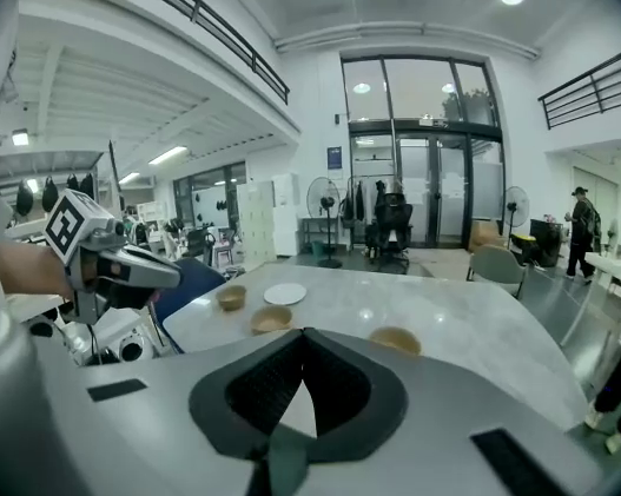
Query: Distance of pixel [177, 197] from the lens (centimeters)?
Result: 469.4 centimeters
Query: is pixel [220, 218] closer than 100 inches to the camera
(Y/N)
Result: N
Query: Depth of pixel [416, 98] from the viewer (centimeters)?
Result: 282.4 centimeters
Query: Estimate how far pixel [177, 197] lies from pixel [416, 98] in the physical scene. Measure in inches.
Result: 275.8 inches
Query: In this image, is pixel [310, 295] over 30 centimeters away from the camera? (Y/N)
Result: Y
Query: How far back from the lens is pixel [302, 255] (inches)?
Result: 142.4 inches
